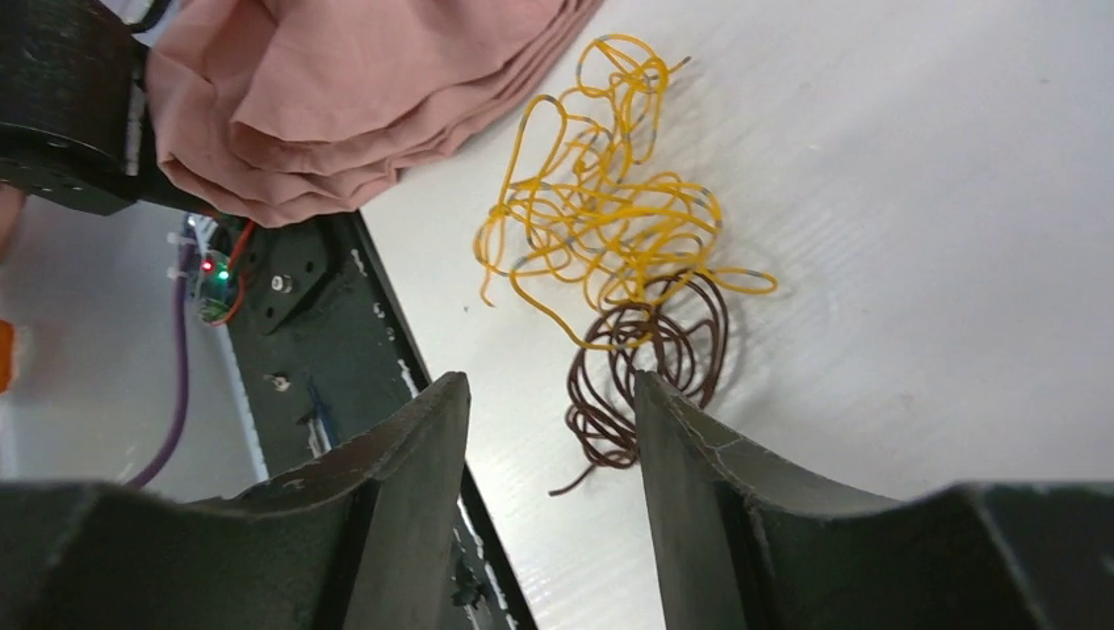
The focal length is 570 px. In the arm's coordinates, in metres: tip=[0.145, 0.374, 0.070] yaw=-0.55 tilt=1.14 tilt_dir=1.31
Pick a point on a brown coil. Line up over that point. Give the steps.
Brown coil: at (601, 423)
Where the gripper would land: (640, 388)
Error right in the picture ~ -0.015 m
Error up in the picture ~ -0.012 m
Picture right, in the arm's axes = (cos(yaw), sin(yaw)) = (cos(-0.55), sin(-0.55)) = (0.853, -0.523)
Picture up, in the arm's axes = (-sin(yaw), cos(yaw)) = (0.523, 0.853)
Move = error right * picture right + error up * picture up = -0.015 * (0.853, -0.523) + (-0.012) * (0.523, 0.853) = (-0.019, -0.002) m
Target = tip + move = (0.145, 0.374) + (-0.019, -0.002) = (0.126, 0.372) m
Length of the move = sqrt((-0.019)**2 + (-0.002)**2) = 0.019 m
Lined up before moving (within 0.02 m)? 0.019 < 0.02, so yes
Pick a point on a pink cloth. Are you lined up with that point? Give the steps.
Pink cloth: at (318, 92)
Where the gripper would land: (640, 388)
Error right in the picture ~ -0.164 m
Error up in the picture ~ 0.155 m
Picture right, in the arm's axes = (cos(yaw), sin(yaw)) = (cos(-0.55), sin(-0.55)) = (0.853, -0.523)
Picture up, in the arm's axes = (-sin(yaw), cos(yaw)) = (0.523, 0.853)
Move = error right * picture right + error up * picture up = -0.164 * (0.853, -0.523) + 0.155 * (0.523, 0.853) = (-0.059, 0.218) m
Target = tip + move = (0.145, 0.374) + (-0.059, 0.218) = (0.086, 0.592) m
Length of the move = sqrt((-0.059)**2 + 0.218**2) = 0.226 m
Lined up (within 0.02 m)? 0.226 >= 0.02, so no
